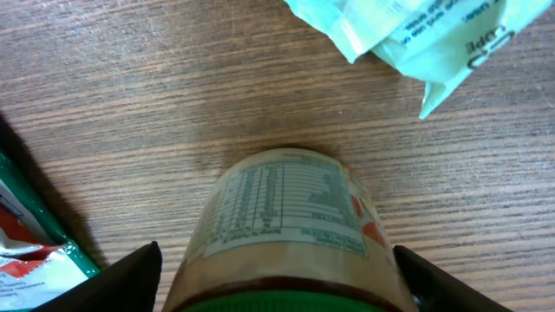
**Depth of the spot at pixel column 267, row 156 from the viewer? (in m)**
It's about 0.10 m away.

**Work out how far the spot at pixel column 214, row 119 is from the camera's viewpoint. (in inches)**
Looks like 4 in.

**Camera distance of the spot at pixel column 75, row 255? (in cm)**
Somewhere near 13 cm.

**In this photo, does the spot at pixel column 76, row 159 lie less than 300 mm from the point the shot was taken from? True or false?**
true

